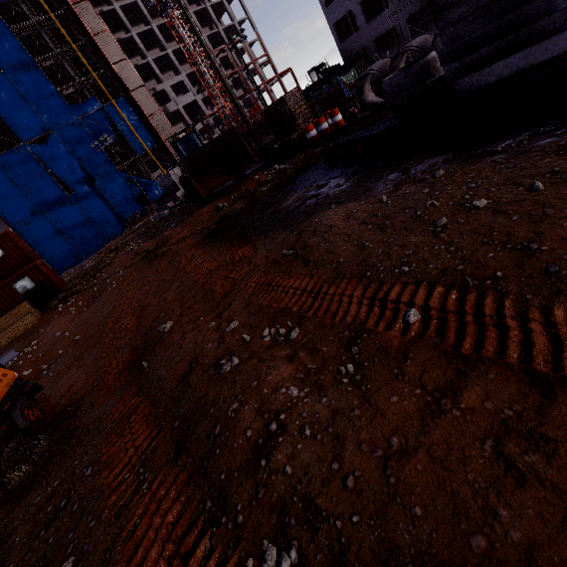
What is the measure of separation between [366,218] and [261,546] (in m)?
4.58

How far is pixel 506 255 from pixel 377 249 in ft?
4.91

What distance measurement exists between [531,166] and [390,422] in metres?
3.95

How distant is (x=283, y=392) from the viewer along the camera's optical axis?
2867 millimetres

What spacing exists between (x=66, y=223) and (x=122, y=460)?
169 ft

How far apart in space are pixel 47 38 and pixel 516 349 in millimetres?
63777

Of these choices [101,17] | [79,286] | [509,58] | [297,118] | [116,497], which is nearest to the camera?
[116,497]

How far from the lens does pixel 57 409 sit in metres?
6.00

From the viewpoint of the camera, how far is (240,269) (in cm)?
666

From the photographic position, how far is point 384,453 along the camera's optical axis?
221cm

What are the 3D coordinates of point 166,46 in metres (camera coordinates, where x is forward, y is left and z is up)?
(52.13, 19.81, 40.13)

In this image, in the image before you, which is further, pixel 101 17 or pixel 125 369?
pixel 101 17

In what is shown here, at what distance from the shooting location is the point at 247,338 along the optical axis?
4.10 meters

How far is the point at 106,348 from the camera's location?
289 inches

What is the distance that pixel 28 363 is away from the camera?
976 centimetres

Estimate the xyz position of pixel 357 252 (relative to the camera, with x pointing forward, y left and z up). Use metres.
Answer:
(4.53, -1.04, 0.45)

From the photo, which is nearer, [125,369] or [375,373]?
[375,373]

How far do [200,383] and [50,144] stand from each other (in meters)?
53.6

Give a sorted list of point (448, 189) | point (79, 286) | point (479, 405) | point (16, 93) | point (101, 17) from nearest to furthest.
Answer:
point (479, 405) → point (448, 189) → point (79, 286) → point (16, 93) → point (101, 17)

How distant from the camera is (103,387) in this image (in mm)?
5577

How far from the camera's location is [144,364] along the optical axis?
5129mm

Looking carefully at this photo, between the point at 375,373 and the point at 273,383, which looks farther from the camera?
the point at 273,383

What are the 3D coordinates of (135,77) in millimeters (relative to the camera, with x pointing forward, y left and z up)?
(47187, 22664, 31628)
